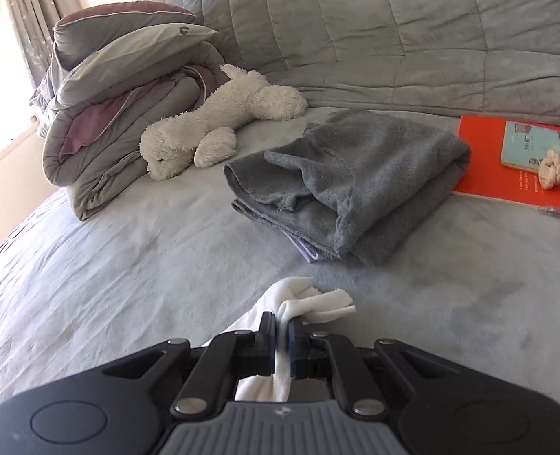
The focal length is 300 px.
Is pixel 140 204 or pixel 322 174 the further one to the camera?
pixel 140 204

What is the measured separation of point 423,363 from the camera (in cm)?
7.1

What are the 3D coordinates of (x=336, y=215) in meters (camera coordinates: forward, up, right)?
(0.229, 0.010, 0.043)

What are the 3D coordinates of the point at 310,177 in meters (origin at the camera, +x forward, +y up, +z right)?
(0.240, 0.040, 0.024)

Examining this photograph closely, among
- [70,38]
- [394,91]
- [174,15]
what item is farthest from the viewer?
[174,15]

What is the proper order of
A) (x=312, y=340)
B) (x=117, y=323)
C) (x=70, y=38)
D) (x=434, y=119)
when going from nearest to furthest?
(x=312, y=340) → (x=117, y=323) → (x=434, y=119) → (x=70, y=38)

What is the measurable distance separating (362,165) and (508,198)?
0.470 ft

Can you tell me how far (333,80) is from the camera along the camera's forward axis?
496 millimetres

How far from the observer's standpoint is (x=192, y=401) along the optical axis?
55 mm

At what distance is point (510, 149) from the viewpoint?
9.93 inches

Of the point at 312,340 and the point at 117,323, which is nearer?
the point at 312,340

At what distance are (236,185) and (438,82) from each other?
0.321 m

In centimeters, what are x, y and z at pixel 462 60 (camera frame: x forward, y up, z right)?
(32.4, 24.0, 25.6)

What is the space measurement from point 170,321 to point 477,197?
30.6cm

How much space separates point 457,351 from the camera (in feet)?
0.468

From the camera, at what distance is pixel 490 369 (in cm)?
12.4

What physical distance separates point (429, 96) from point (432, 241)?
26.6cm

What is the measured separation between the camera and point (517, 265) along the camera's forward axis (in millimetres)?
165

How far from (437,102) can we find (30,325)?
0.690 m

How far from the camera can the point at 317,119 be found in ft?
1.556

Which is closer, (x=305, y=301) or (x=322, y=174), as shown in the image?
(x=305, y=301)

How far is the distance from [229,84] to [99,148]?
1.068 ft

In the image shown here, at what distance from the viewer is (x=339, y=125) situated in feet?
1.015
